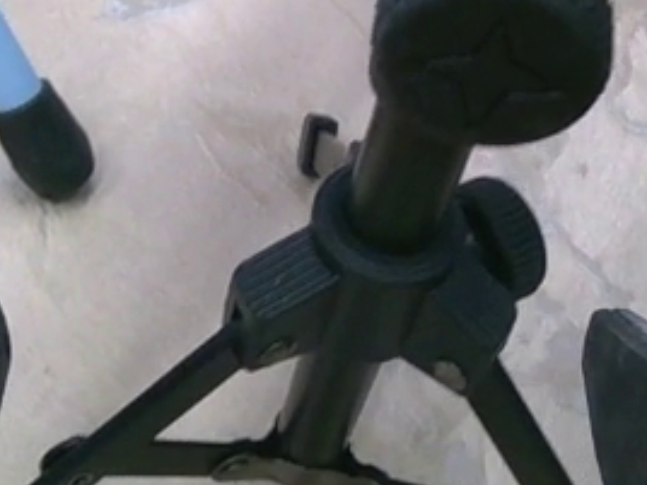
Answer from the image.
[request] For this photo, is pixel (184,435) or pixel (411,172) closer to the camera?
[reply] pixel (411,172)
[request] What's the camera depth reading for pixel (80,314)?
[reply] 0.243 metres
[request] Need depth of pixel (242,194) from the camera.
[reply] 0.271 metres
[request] Compare pixel (37,165) with pixel (474,324): which one is closer to the camera?
[reply] pixel (474,324)
